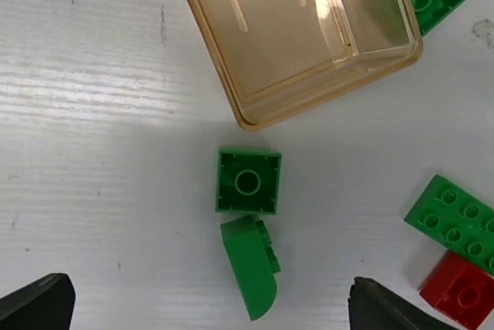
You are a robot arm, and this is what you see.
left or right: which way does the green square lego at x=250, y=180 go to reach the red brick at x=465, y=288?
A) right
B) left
A
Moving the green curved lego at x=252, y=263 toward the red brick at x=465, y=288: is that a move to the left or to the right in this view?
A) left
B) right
B
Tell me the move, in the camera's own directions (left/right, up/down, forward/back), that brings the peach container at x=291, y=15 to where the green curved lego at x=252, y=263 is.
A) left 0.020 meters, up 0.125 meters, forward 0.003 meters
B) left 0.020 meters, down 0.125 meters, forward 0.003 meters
B
